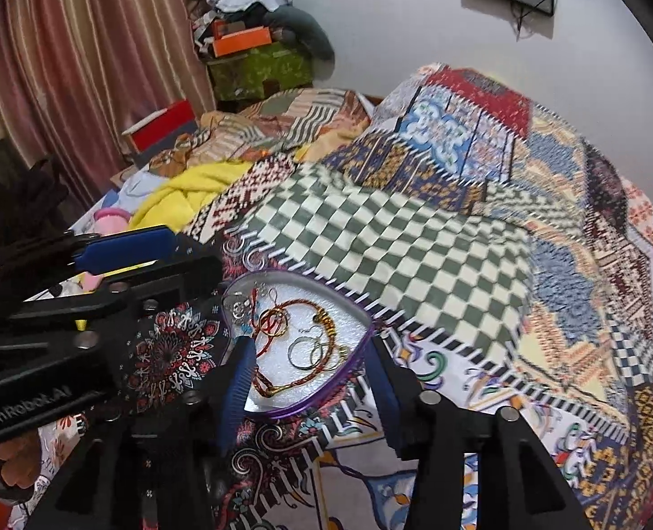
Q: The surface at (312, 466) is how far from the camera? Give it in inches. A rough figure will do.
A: Seen from the camera, the surface at (312, 466) lies at a depth of 5 in.
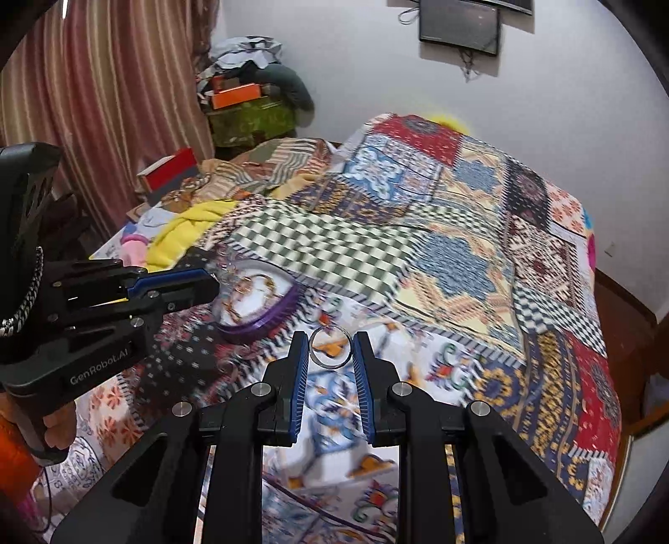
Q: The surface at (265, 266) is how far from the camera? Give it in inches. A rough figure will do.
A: Seen from the camera, the surface at (265, 266) lies at a depth of 12 in.
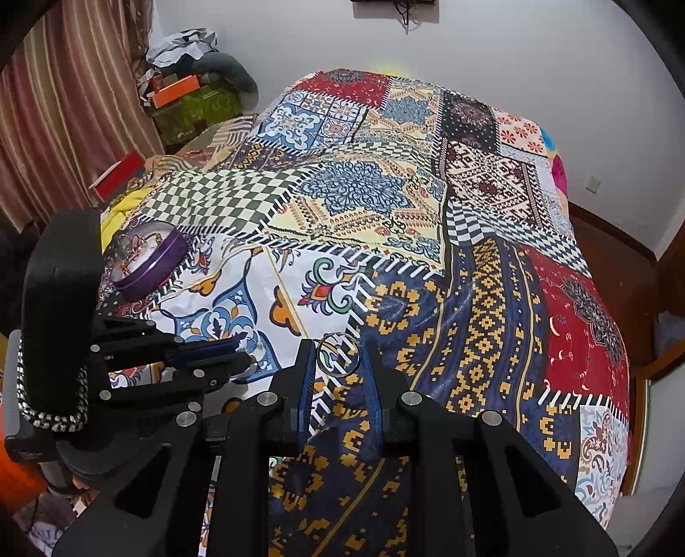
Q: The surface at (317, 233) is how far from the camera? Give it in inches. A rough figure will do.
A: Seen from the camera, the surface at (317, 233) lies at a depth of 9 in.
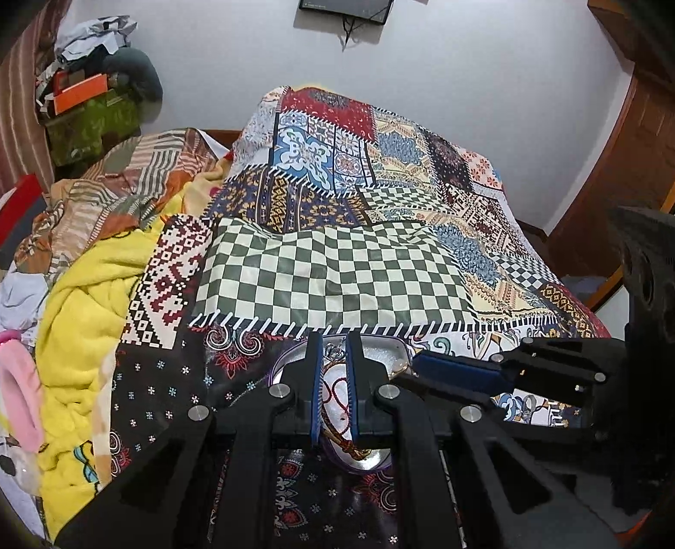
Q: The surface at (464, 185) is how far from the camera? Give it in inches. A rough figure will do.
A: Seen from the camera, the surface at (464, 185) lies at a depth of 24 in.
